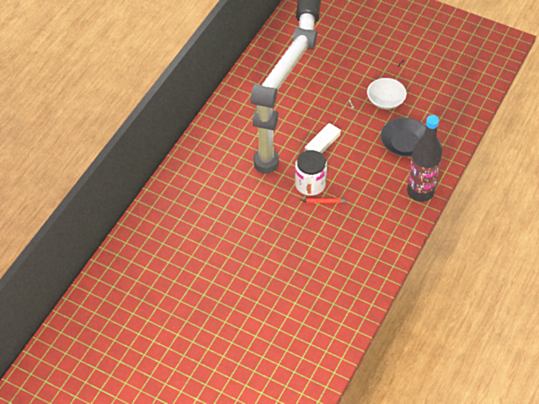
In the real scene, the bowl at (386, 93) and the spot at (516, 402) are separated by 4 feet, point to point.
Measured point to point, the plate at (402, 135) and the jar at (311, 172) are 1 foot apart.
As the crow flies, the spot at (312, 183) to the spot at (456, 197) is 4 feet.
The camera is separated from the bowl at (386, 93) by 11 feet.
The depth of the marker at (324, 200) is 10 feet.
Between the spot at (456, 197) and the jar at (311, 172), the more distant from the lens is the spot at (456, 197).
Between the spot at (18, 55) and the plate at (402, 135), the lens is nearest to the plate at (402, 135).
